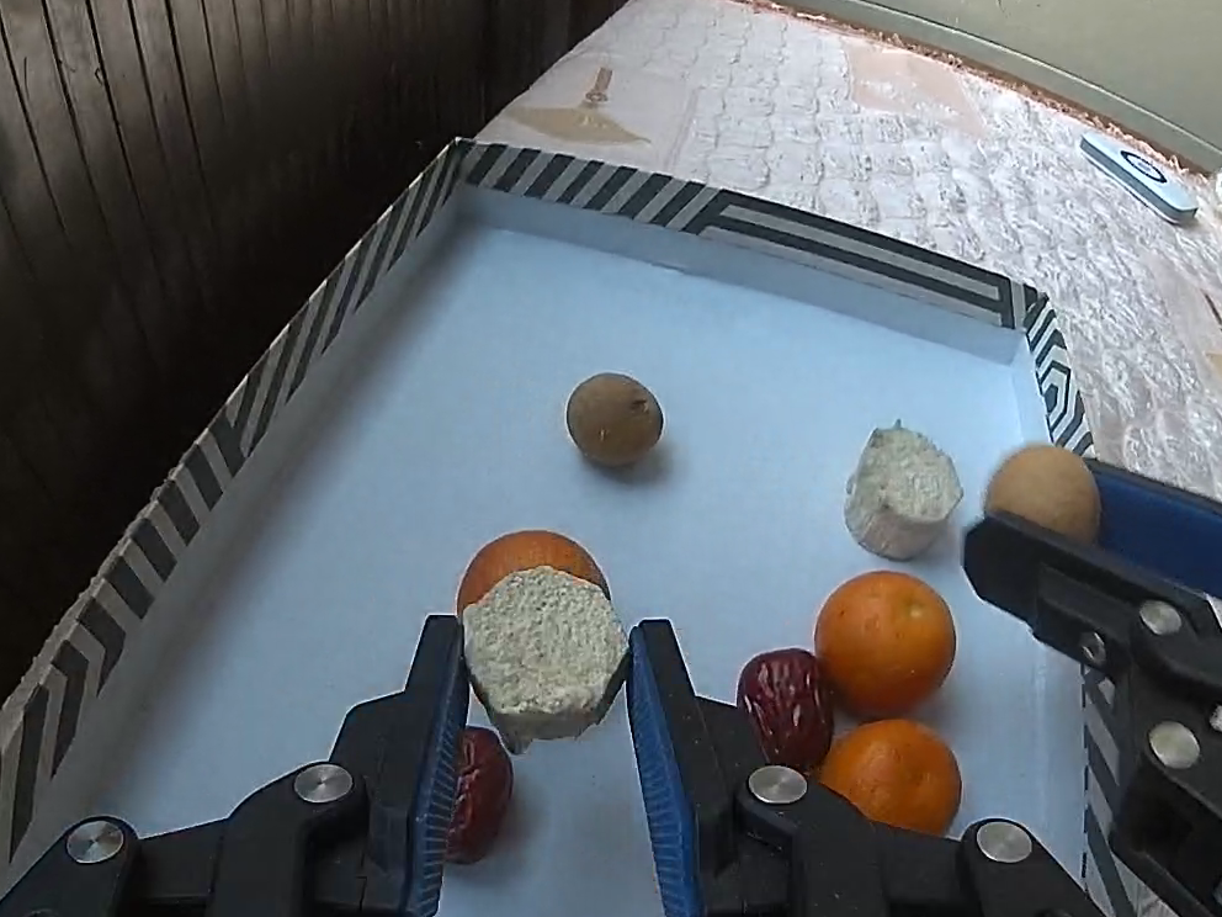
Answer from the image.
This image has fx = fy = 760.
Question: If the lens is focused on the small brown fruit at 611,412, should I tell the photographer to turn the focus nearer or farther to sharpen the pale spongy chunk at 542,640?
Answer: Nearer

Question: If the gripper always grabs whichever remaining object is closest to the camera, would it grab the pale spongy chunk later than the small brown fruit at 611,412?
Answer: No

